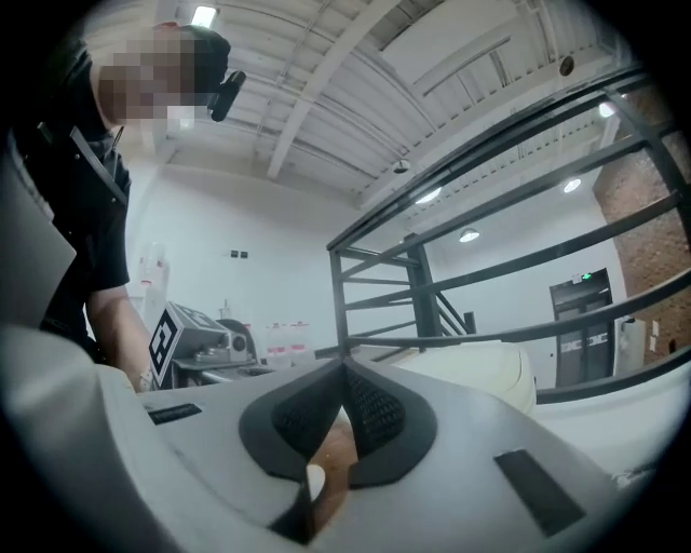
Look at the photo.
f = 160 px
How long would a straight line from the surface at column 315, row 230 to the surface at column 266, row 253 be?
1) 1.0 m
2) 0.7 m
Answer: 1)
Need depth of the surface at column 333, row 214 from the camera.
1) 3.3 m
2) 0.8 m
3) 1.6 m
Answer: 1)
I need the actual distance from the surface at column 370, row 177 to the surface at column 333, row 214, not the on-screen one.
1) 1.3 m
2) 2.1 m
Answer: 1)
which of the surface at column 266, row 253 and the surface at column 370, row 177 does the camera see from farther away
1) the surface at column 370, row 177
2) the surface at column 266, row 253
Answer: 1)
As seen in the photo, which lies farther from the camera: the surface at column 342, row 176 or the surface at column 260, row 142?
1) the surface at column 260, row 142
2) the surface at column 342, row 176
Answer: 2)
